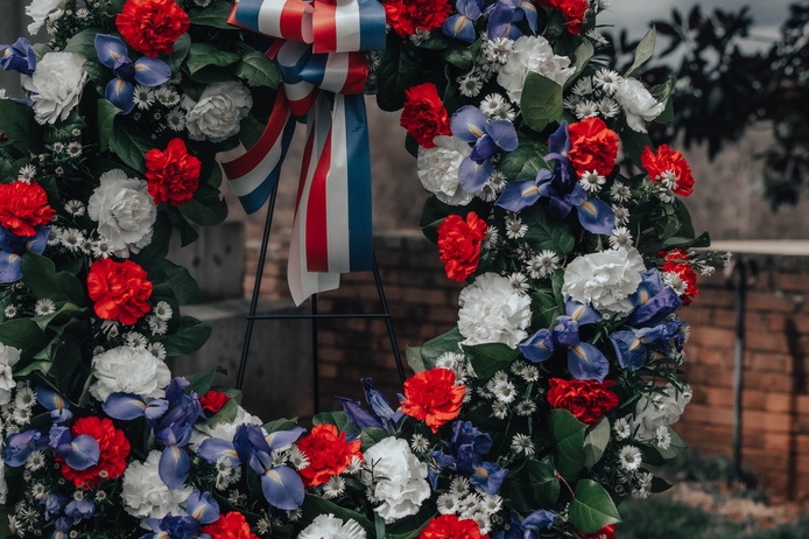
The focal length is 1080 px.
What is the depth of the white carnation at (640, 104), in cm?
225.6
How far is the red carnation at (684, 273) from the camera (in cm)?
227.3
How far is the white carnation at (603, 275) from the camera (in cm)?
209.8
